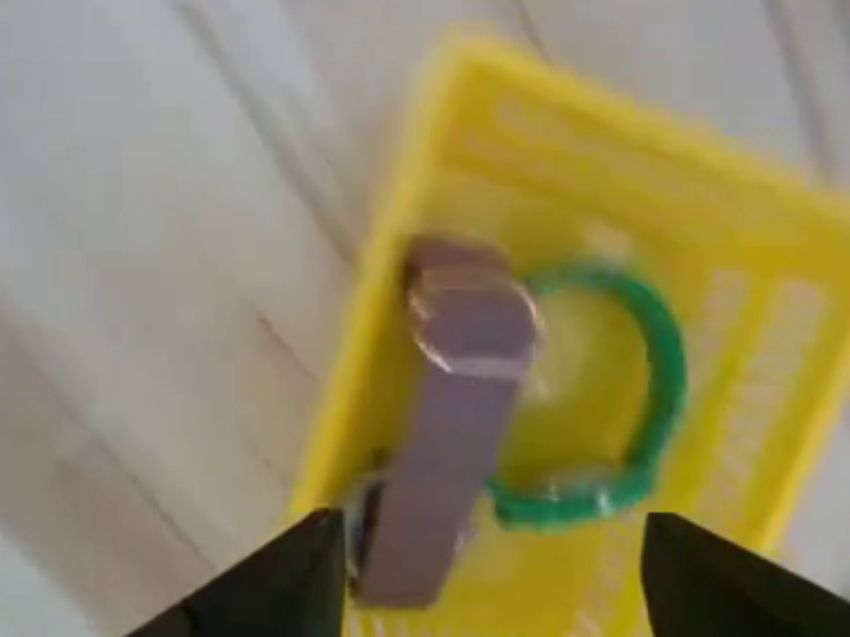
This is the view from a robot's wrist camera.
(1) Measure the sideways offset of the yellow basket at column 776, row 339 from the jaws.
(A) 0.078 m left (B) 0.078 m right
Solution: B
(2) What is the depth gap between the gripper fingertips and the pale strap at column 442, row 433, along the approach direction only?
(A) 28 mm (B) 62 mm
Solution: B
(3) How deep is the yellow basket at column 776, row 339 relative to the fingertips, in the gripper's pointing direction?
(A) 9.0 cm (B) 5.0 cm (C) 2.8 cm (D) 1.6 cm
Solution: A
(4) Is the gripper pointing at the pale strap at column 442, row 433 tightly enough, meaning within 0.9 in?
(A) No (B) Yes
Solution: B
